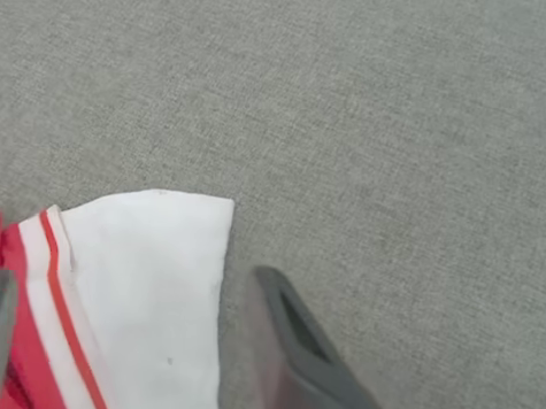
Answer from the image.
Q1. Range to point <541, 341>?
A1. About 9.3 inches

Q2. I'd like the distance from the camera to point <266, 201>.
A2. About 9.6 inches

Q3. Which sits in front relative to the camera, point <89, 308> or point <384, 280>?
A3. Point <89, 308>

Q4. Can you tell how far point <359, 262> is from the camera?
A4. About 9.4 inches

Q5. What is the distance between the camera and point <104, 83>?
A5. About 10.2 inches

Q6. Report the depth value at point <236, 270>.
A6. About 8.9 inches

